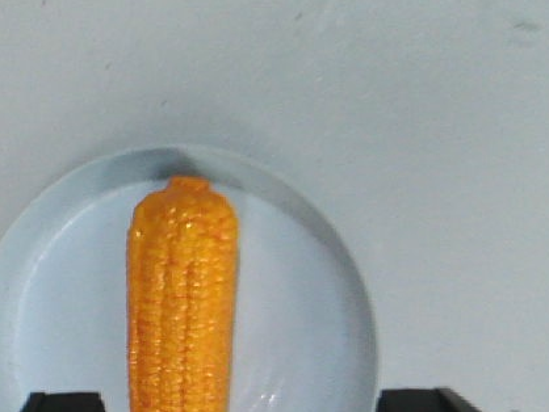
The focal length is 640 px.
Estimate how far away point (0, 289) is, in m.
0.303
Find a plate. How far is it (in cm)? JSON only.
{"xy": [50, 320], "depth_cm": 31.0}
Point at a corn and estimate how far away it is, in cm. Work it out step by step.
Location: (184, 227)
Opposite edges: (129, 341), (230, 341)
Size in pixels = 230 − 129 = 101 px
Physical size ≈ 4.1 cm
Distance = focal length × physical size / size in pixels = 640 × 4.1 / 101 = 26.0 cm
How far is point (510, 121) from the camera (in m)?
0.271
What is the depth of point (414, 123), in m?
0.278
